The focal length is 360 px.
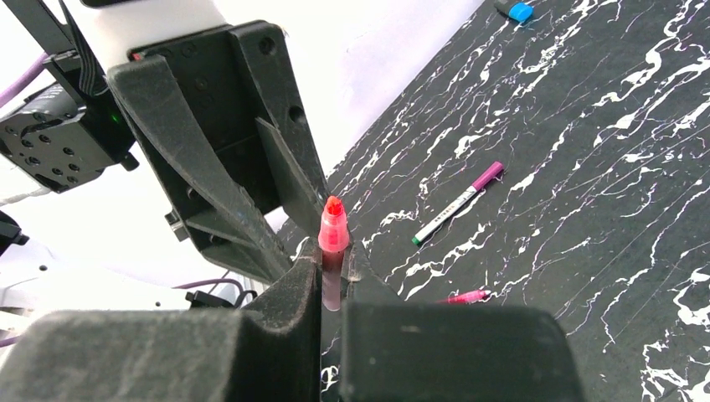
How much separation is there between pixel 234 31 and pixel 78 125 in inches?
5.12

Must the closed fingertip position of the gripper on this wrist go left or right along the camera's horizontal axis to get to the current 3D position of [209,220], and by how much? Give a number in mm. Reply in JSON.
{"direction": "left", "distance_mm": 64}

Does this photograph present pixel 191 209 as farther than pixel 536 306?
No

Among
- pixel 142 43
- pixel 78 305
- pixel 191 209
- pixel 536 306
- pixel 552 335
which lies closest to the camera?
pixel 552 335

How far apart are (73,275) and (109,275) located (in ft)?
0.115

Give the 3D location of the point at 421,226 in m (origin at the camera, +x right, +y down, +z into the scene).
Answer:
(0.086, 0.028, 0.475)

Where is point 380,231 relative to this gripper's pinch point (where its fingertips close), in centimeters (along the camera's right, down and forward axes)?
(4.4, 2.1, 37.7)

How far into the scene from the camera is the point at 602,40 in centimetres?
44.2

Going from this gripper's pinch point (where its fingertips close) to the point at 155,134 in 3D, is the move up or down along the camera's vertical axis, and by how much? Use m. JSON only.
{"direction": "up", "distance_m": 0.045}

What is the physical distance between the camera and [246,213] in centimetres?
15.3

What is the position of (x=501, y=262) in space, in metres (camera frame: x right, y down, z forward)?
(0.148, 0.059, 0.369)

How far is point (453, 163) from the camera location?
500 millimetres

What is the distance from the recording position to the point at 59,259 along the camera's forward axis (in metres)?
0.402

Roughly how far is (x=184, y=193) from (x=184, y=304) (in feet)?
1.091

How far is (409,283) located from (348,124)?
41.9 centimetres

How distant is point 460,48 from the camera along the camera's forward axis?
0.663 m

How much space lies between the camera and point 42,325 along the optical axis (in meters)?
0.033

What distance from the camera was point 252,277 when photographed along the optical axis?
0.176 meters

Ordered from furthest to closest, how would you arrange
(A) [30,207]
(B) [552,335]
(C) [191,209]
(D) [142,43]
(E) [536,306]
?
(A) [30,207] → (E) [536,306] → (C) [191,209] → (D) [142,43] → (B) [552,335]

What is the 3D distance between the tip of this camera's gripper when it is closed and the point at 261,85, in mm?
79

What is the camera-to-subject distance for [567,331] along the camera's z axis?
294mm

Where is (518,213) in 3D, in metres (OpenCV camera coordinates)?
(0.174, 0.009, 0.387)

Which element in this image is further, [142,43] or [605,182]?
[605,182]

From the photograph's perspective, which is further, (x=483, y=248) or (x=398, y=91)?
(x=398, y=91)

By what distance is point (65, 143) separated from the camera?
22.5cm

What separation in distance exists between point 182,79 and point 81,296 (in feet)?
1.179

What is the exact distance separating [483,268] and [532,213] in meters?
0.075
